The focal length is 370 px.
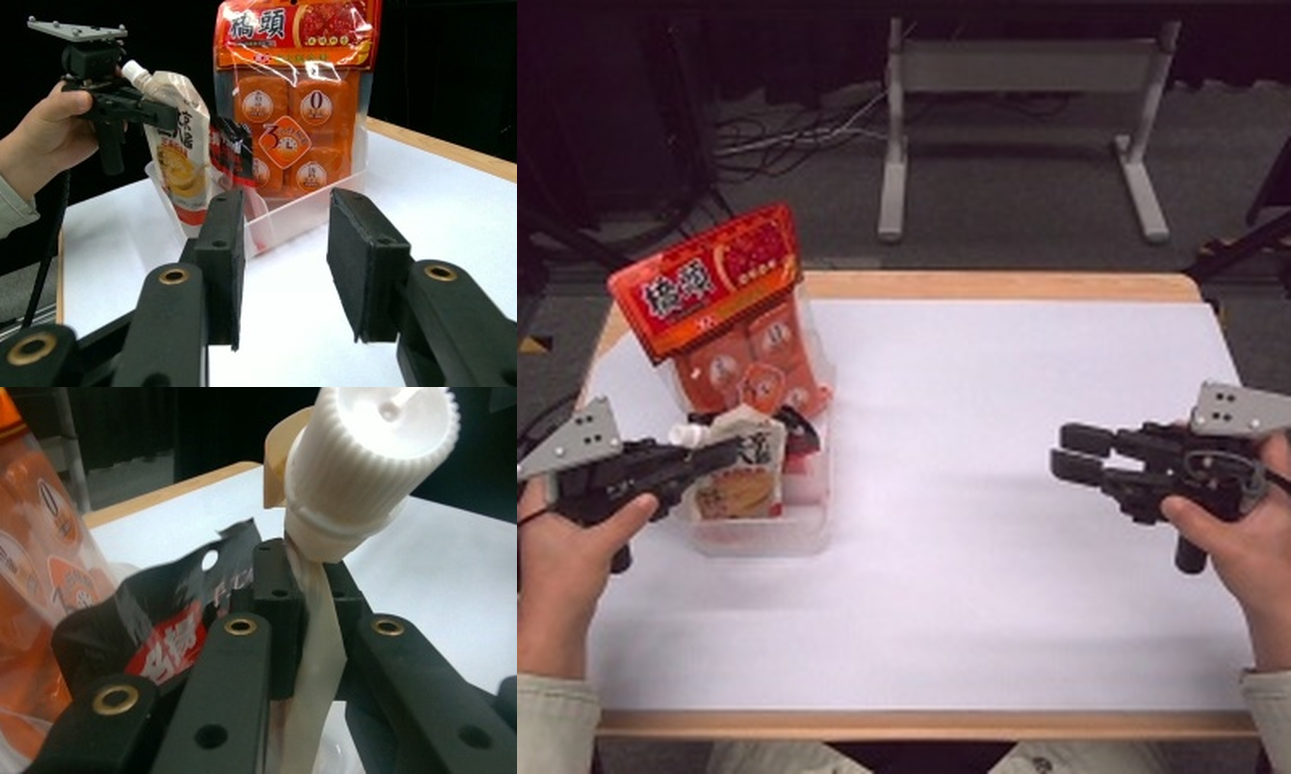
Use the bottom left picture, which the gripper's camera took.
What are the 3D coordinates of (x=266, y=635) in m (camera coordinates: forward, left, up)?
(0.073, -0.002, -0.011)

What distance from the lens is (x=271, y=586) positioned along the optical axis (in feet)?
0.297

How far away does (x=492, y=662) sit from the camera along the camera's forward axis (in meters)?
0.300

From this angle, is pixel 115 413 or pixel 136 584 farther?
pixel 115 413

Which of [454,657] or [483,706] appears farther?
[454,657]

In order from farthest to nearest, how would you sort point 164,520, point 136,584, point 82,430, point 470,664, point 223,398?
point 82,430, point 223,398, point 164,520, point 470,664, point 136,584

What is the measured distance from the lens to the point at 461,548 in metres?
0.462

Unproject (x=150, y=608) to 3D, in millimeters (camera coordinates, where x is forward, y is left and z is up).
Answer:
(115, 33, -9)

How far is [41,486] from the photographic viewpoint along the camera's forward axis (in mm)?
188

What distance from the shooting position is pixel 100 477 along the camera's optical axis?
7.710 ft

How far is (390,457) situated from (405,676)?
3.6 centimetres

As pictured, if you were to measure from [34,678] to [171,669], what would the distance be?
0.051 meters

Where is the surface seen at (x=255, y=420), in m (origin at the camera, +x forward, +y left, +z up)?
(1.291, 0.008, 0.563)

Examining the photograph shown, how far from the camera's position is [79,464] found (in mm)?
1784

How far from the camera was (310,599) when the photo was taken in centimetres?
8.9

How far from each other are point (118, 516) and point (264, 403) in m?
0.931

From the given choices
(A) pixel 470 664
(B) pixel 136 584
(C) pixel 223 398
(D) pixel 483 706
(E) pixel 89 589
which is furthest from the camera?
(C) pixel 223 398

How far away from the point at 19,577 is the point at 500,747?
0.150 meters

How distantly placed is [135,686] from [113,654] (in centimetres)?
4.8

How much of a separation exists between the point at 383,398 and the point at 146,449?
2.815 meters

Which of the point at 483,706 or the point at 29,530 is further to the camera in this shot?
the point at 29,530

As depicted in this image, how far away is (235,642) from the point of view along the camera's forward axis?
0.071 meters

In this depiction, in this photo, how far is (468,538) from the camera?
48.7cm
